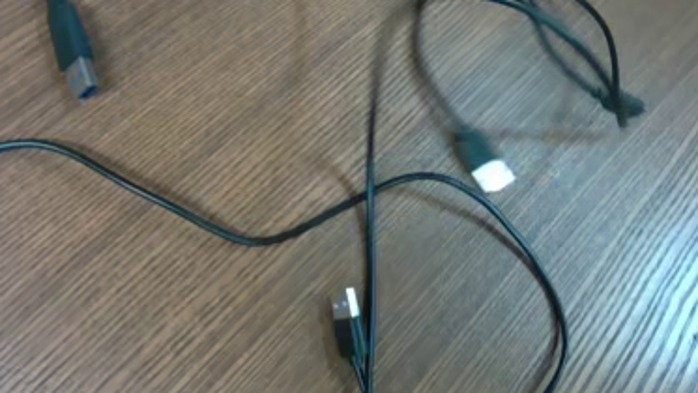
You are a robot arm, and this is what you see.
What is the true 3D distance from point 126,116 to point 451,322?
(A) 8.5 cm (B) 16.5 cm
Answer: (B) 16.5 cm
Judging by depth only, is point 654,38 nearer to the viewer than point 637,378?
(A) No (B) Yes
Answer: (A) No
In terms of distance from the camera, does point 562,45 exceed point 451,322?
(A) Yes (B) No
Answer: (A) Yes
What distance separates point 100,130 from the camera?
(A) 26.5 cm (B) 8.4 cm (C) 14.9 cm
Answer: (A) 26.5 cm
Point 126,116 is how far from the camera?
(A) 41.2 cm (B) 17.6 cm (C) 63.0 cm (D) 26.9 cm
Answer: (D) 26.9 cm
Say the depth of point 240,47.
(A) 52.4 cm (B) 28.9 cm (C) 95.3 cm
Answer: (B) 28.9 cm
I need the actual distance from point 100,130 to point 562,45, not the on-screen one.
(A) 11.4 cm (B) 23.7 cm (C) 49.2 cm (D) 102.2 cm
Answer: (B) 23.7 cm
